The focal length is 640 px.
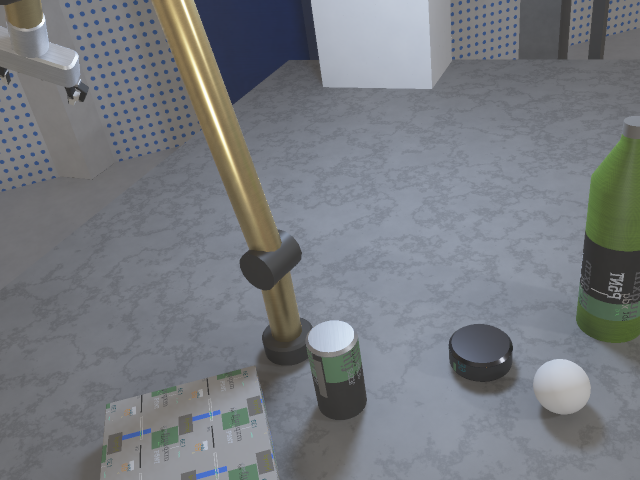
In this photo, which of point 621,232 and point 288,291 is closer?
point 621,232

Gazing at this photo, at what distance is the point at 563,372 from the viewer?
0.762 m

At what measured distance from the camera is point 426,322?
967 mm

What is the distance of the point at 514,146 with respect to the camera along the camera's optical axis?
1.403 m

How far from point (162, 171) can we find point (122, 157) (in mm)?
1822

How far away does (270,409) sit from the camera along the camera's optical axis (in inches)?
34.06

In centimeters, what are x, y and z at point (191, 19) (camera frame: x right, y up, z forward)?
(-14.4, 24.7, 71.0)

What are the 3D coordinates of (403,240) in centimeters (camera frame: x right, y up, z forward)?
(15.2, -0.1, 115.8)

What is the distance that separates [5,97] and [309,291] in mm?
2467

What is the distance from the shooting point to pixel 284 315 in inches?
35.25

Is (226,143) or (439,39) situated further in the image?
(439,39)

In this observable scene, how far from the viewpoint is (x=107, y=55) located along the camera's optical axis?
2982 millimetres

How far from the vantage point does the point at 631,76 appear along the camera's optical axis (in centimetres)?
163.3

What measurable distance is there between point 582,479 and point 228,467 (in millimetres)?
400

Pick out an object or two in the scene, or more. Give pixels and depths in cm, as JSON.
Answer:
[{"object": "ball", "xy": [561, 386], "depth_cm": 75.5}]

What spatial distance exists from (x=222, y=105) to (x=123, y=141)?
2.624m

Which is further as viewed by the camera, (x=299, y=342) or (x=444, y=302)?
(x=444, y=302)

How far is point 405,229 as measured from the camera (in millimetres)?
1188
